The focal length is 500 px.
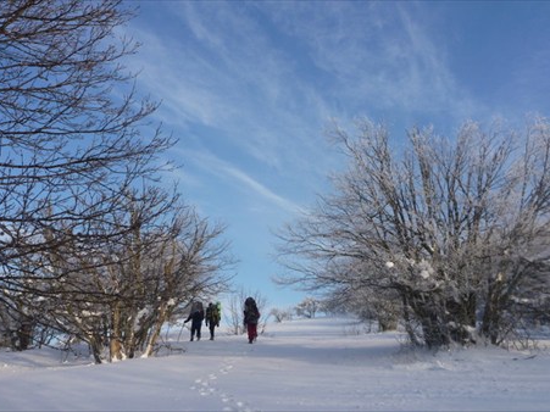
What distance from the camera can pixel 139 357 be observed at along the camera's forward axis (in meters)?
13.1

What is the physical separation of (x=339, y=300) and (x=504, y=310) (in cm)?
409

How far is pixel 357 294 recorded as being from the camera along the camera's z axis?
13.8m

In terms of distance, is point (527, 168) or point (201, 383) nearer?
point (201, 383)

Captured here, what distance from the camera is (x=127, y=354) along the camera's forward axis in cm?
1340

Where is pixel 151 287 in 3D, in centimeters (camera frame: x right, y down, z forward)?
(-257, 169, 1030)

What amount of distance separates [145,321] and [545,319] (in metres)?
10.2

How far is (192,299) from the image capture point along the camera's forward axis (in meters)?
15.5

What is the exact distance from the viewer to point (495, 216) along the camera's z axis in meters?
12.6

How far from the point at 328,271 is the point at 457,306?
332 cm

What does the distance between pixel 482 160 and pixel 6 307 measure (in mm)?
12184

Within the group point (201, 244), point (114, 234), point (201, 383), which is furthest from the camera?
point (201, 244)

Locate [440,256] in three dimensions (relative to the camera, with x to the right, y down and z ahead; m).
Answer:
(4.07, 1.25, 12.47)

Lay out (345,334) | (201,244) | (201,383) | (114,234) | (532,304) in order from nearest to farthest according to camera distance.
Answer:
1. (114,234)
2. (201,383)
3. (532,304)
4. (201,244)
5. (345,334)

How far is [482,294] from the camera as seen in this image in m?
12.6

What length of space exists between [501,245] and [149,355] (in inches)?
378

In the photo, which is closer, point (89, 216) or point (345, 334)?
point (89, 216)

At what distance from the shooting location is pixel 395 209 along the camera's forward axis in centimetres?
1357

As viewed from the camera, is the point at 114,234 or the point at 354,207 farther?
the point at 354,207

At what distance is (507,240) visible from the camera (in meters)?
12.1

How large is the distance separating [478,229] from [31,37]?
1146 cm

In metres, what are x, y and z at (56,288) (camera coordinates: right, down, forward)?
(-2.00, 0.75, 4.48)

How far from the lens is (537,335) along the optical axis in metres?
13.9
